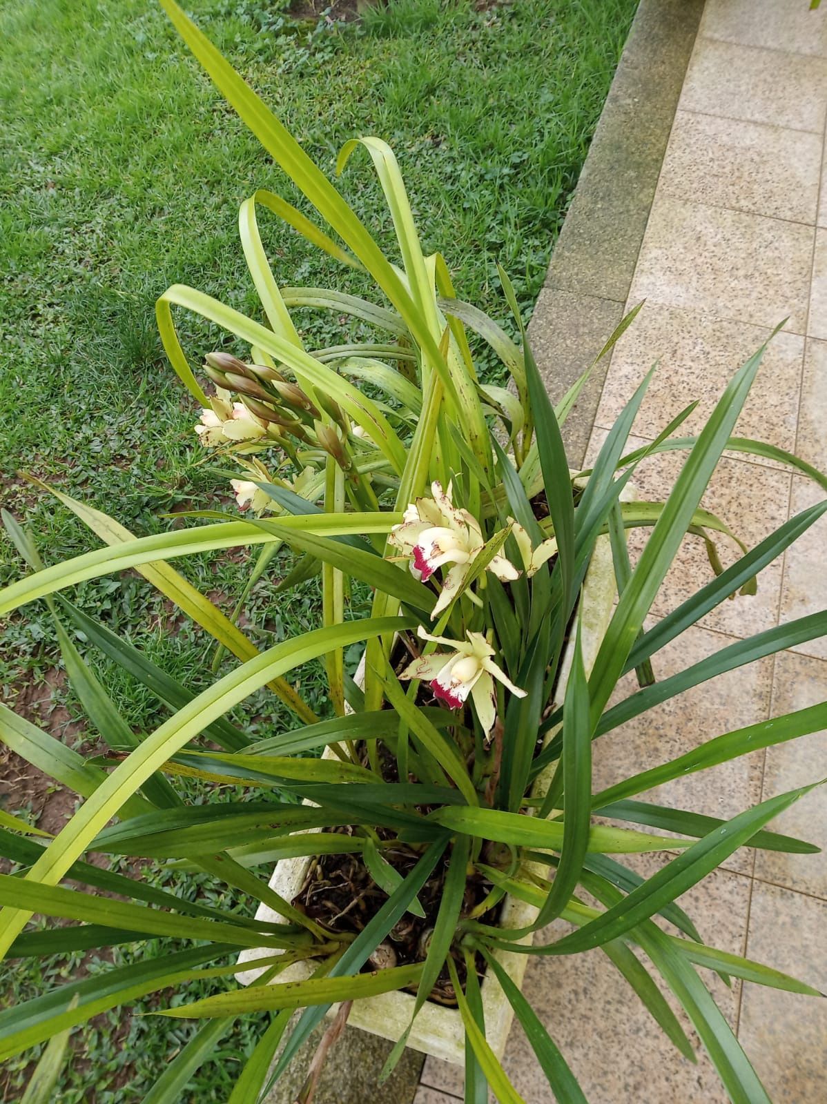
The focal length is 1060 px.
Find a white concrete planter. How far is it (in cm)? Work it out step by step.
Pixel: (438, 1017)
Opposite edges: (384, 1035), (609, 553)
Span in pixels = √((609 − 384)² + (1035 − 553)²) = 532 px
Real span ≈ 43.9 cm
Depth = focal length × real span ÷ span in pixels = 1060 × 43.9 ÷ 532 = 87.5 cm
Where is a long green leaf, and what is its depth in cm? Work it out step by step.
Pixel: (666, 538)
Opposite edges: (593, 717), (762, 346)
Span in pixels = √((762 − 593)² + (717 − 346)²) = 408 px
Real span ≈ 28.3 cm
Depth = focal length × real span ÷ span in pixels = 1060 × 28.3 ÷ 408 = 73.5 cm
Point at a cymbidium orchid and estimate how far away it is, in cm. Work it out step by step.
Pixel: (444, 542)
Opposite edges: (408, 507), (506, 581)
Span in pixels = √((506 − 408)² + (581 − 507)²) = 123 px
Real span ≈ 7.8 cm
Depth = focal length × real span ÷ span in pixels = 1060 × 7.8 ÷ 123 = 67.2 cm
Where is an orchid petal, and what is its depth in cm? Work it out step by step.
Pixel: (484, 701)
Opposite edges: (482, 673), (487, 735)
Span in pixels = √((487 − 482)² + (735 − 673)²) = 62 px
Real span ≈ 4.1 cm
Depth = focal length × real span ÷ span in pixels = 1060 × 4.1 ÷ 62 = 70.1 cm
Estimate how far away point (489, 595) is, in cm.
79.3
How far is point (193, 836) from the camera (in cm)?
72.6
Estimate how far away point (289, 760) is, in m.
0.730
